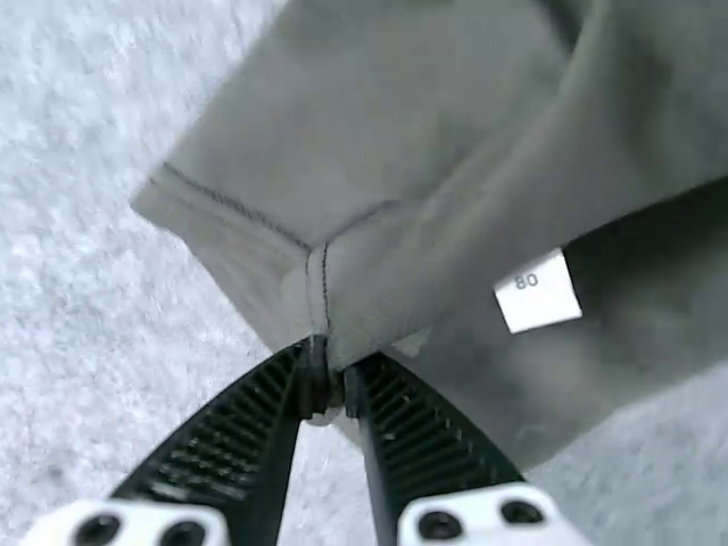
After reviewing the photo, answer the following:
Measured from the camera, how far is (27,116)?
0.194m

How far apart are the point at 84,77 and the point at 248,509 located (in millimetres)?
169

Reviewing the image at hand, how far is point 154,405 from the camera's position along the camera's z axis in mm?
199

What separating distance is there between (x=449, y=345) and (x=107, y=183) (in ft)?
0.442

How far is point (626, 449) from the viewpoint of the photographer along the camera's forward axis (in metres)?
0.156

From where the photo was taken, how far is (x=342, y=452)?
18.4 centimetres

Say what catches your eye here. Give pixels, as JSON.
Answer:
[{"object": "olive shirt", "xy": [456, 147]}]

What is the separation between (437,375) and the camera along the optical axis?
0.159 m

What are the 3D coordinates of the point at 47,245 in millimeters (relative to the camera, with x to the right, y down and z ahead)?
(-117, -9, 200)

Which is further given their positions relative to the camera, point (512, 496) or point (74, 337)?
point (74, 337)

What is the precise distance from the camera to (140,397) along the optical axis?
20.0 cm

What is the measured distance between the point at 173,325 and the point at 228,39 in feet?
0.336

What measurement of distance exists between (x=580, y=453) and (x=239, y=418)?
4.45 inches

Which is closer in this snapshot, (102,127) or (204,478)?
(204,478)

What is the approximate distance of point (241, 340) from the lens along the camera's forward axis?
184 mm

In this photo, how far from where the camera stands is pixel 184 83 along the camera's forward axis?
17.6 cm

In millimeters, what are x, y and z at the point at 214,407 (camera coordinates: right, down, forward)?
(-27, 27, 100)

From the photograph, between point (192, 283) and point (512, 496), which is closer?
point (512, 496)
